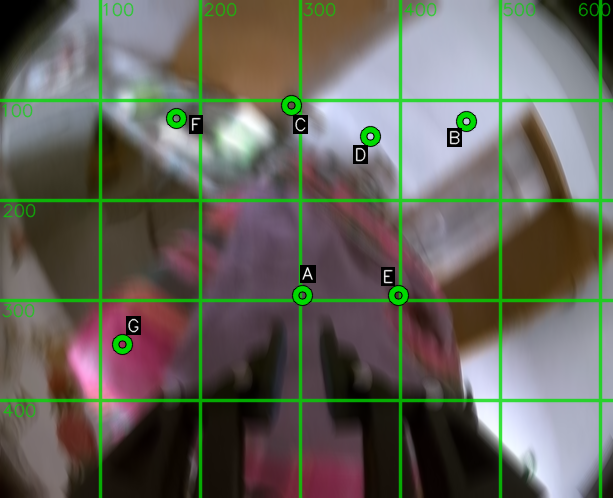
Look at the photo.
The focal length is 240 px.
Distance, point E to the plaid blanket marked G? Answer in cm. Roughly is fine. approx. 47 cm
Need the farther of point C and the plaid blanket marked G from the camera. point C
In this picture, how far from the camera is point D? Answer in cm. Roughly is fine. approx. 133 cm
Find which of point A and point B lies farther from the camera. point B
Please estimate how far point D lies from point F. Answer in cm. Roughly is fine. approx. 122 cm
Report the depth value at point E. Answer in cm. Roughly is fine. approx. 46 cm
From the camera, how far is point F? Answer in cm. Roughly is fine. approx. 52 cm
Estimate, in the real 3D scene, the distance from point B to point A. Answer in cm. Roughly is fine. approx. 164 cm
